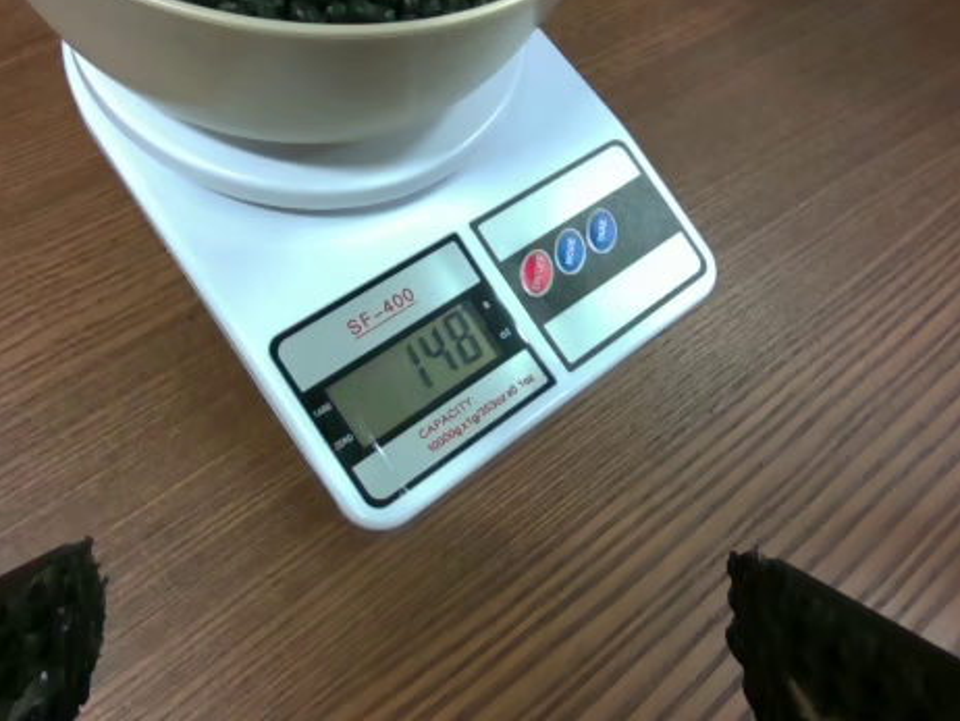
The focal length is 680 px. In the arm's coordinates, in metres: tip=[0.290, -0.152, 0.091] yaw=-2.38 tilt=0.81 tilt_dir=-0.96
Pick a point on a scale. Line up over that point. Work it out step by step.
Scale: at (437, 266)
Spot straight below the gripper: (370, 588)
Error right in the picture ≈ 0.013 m
Error up in the picture ≈ 0.092 m
Picture right, in the arm's axes = (cos(yaw), sin(yaw)) = (cos(-2.38), sin(-2.38)) = (-0.724, -0.690)
Picture up, in the arm's axes = (-sin(yaw), cos(yaw)) = (0.690, -0.724)
Move = error right × picture right + error up × picture up = 0.013 × (-0.724, -0.690) + 0.092 × (0.690, -0.724) = (0.054, -0.076) m
Goal = tip + move = (0.290, -0.152) + (0.054, -0.076) = (0.344, -0.228) m
Distance to move = √(0.054² + (-0.076)²) = 0.093 m
Lined up already (within 0.02 m)? 0.093 ≥ 0.02, so no
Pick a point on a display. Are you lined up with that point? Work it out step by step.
Display: at (427, 360)
Spot straight below the gripper: (370, 588)
Error right in the picture ≈ 0.012 m
Error up in the picture ≈ 0.063 m
Picture right, in the arm's axes = (cos(yaw), sin(yaw)) = (cos(-2.38), sin(-2.38)) = (-0.724, -0.690)
Picture up, in the arm's axes = (-sin(yaw), cos(yaw)) = (0.690, -0.724)
Move = error right × picture right + error up × picture up = 0.012 × (-0.724, -0.690) + 0.063 × (0.690, -0.724) = (0.035, -0.054) m
Goal = tip + move = (0.290, -0.152) + (0.035, -0.054) = (0.325, -0.206) m
Distance to move = √(0.035² + (-0.054)²) = 0.064 m
Lined up (within 0.02 m)? 0.064 ≥ 0.02, so no
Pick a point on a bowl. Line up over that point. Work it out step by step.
Bowl: at (271, 79)
Spot straight below the gripper: (370, 588)
Error right in the picture ≈ -0.032 m
Error up in the picture ≈ 0.097 m
Picture right, in the arm's axes = (cos(yaw), sin(yaw)) = (cos(-2.38), sin(-2.38)) = (-0.724, -0.690)
Picture up, in the arm's axes = (-sin(yaw), cos(yaw)) = (0.690, -0.724)
Move = error right × picture right + error up × picture up = -0.032 × (-0.724, -0.690) + 0.097 × (0.690, -0.724) = (0.090, -0.048) m
Goal = tip + move = (0.290, -0.152) + (0.090, -0.048) = (0.380, -0.200) m
Distance to move = √(0.090² + (-0.048)²) = 0.102 m
Lined up already (within 0.02 m)? 0.102 ≥ 0.02, so no
